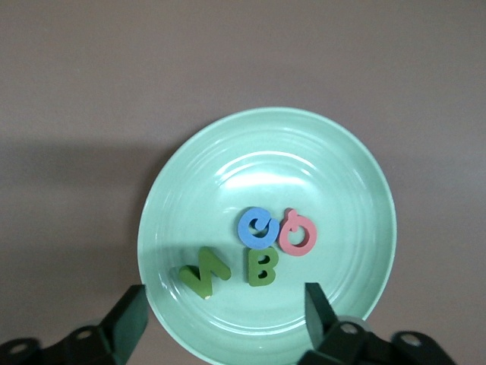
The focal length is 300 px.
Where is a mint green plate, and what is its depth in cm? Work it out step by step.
Pixel: (272, 159)
Opposite edges: (138, 236), (395, 236)
Apparent span = 395 − 138 = 257 px
True span ≈ 19.4 cm
Distance from the camera = focal length × true span ÷ apparent span = 300 × 19.4 ÷ 257 = 22.6 cm
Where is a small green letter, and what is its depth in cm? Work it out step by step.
Pixel: (260, 268)
Opposite edges: (263, 249), (263, 285)
Apparent span = 285 − 249 = 36 px
True span ≈ 2.8 cm
Distance from the camera = focal length × true span ÷ apparent span = 300 × 2.8 ÷ 36 = 23.3 cm
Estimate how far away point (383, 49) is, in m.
0.249
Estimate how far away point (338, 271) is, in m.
0.241
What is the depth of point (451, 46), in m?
0.262
